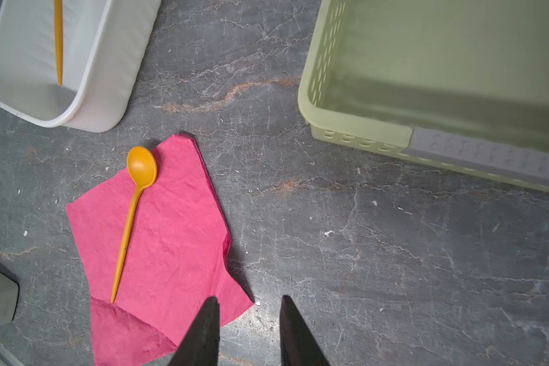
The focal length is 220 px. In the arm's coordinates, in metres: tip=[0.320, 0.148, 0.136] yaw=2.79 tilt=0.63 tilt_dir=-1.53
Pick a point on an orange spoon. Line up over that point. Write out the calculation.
Orange spoon: at (134, 210)
Spot straight below the gripper: (281, 257)
Offset right in the image ≈ -0.169 m
Offset up in the image ≈ 0.045 m
Image right, in the arm's axes = (cos(yaw), sin(yaw)) = (cos(2.79), sin(2.79)) = (-0.939, 0.344)
Image up, in the arm's axes = (-sin(yaw), cos(yaw)) = (-0.344, -0.939)
Move = offset right × image right + offset up × image up = -0.169 × (-0.939, 0.344) + 0.045 × (-0.344, -0.939) = (0.143, -0.100) m
Goal = tip + move = (0.320, 0.148) + (0.143, -0.100) = (0.463, 0.048) m
Distance to move = √(0.143² + (-0.100)²) = 0.174 m
Lined up before moving (within 0.02 m)? 0.174 ≥ 0.02, so no
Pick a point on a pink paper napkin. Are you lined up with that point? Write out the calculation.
Pink paper napkin: at (171, 237)
Spot straight below the gripper: (281, 257)
Offset right in the image ≈ -0.121 m
Offset up in the image ≈ 0.016 m
Image right, in the arm's axes = (cos(yaw), sin(yaw)) = (cos(2.79), sin(2.79)) = (-0.939, 0.344)
Image up, in the arm's axes = (-sin(yaw), cos(yaw)) = (-0.344, -0.939)
Move = offset right × image right + offset up × image up = -0.121 × (-0.939, 0.344) + 0.016 × (-0.344, -0.939) = (0.108, -0.057) m
Goal = tip + move = (0.320, 0.148) + (0.108, -0.057) = (0.428, 0.091) m
Distance to move = √(0.108² + (-0.057)²) = 0.122 m
Lined up (within 0.02 m)? 0.122 ≥ 0.02, so no
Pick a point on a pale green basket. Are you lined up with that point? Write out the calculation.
Pale green basket: at (347, 85)
Spot straight below the gripper: (281, 257)
Offset right in the image ≈ 0.067 m
Offset up in the image ≈ 0.151 m
Image right, in the arm's axes = (cos(yaw), sin(yaw)) = (cos(2.79), sin(2.79)) = (-0.939, 0.344)
Image up, in the arm's axes = (-sin(yaw), cos(yaw)) = (-0.344, -0.939)
Move = offset right × image right + offset up × image up = 0.067 × (-0.939, 0.344) + 0.151 × (-0.344, -0.939) = (-0.115, -0.119) m
Goal = tip + move = (0.320, 0.148) + (-0.115, -0.119) = (0.205, 0.029) m
Distance to move = √((-0.115)² + (-0.119)²) = 0.165 m
Lined up (within 0.02 m)? 0.165 ≥ 0.02, so no
